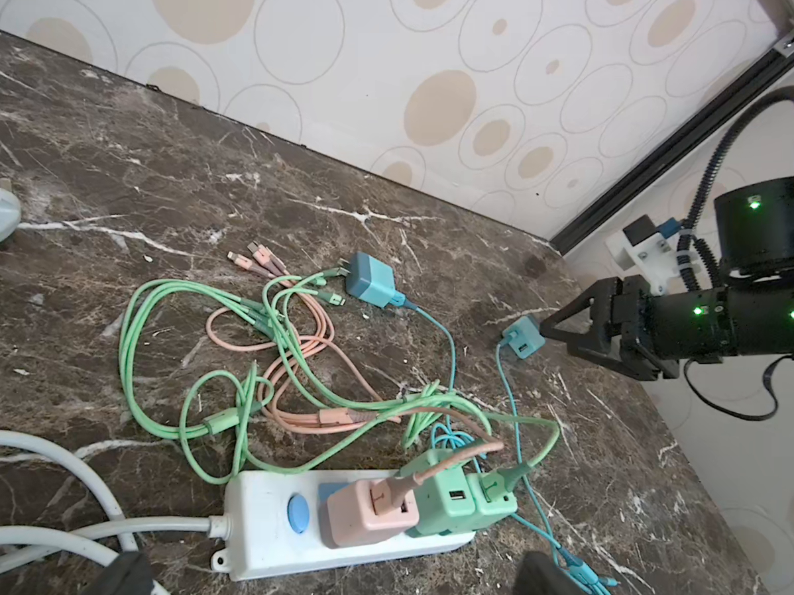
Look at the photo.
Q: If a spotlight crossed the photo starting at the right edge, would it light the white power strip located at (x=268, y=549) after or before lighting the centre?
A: After.
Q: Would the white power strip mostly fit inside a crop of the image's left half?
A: Yes.
